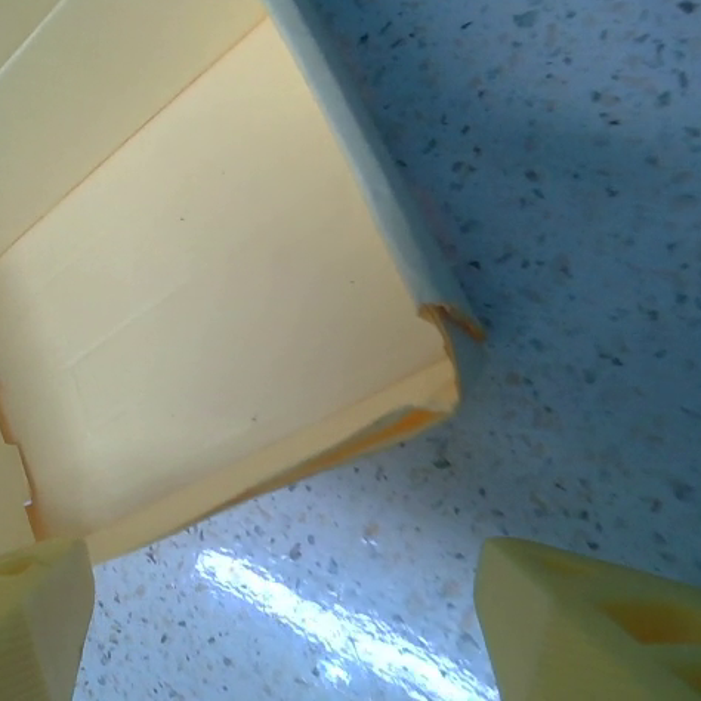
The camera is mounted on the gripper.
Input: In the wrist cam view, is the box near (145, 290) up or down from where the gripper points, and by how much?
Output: Jog 0.015 m up.
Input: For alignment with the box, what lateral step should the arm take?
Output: It's 0.038 m to the left.
